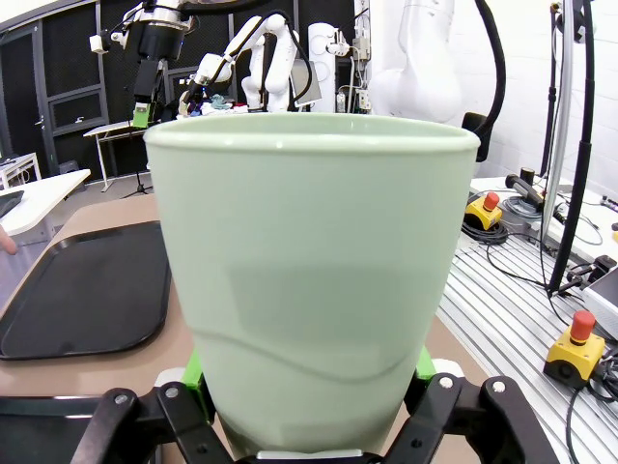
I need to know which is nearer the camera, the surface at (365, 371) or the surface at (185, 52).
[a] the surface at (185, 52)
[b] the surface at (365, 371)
[b] the surface at (365, 371)
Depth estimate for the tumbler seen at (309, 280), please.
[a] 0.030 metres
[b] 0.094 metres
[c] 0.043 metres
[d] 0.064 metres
[d] 0.064 metres
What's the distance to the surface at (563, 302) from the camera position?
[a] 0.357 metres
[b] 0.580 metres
[b] 0.580 metres
